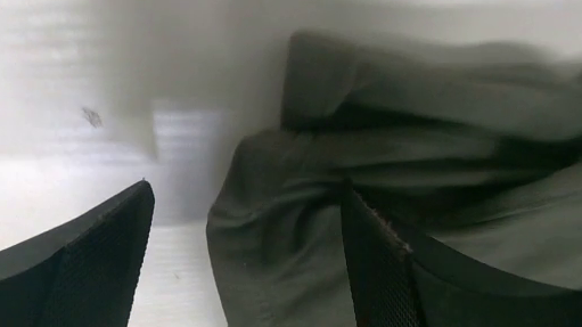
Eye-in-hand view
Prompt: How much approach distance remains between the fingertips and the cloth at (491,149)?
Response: Looks like 0.8 cm.

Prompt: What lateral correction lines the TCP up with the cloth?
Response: Probably 8.2 cm right.

